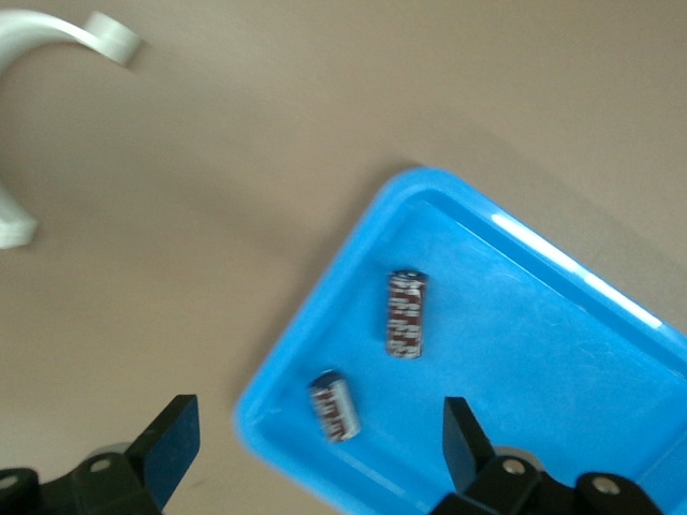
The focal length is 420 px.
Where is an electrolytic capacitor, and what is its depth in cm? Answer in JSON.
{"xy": [406, 283], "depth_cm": 28.9}
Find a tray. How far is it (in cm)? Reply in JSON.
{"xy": [569, 372], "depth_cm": 32.3}
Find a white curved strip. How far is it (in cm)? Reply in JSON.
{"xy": [25, 29], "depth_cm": 29.3}
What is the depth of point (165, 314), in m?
0.345
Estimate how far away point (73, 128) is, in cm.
32.0
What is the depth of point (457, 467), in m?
0.128
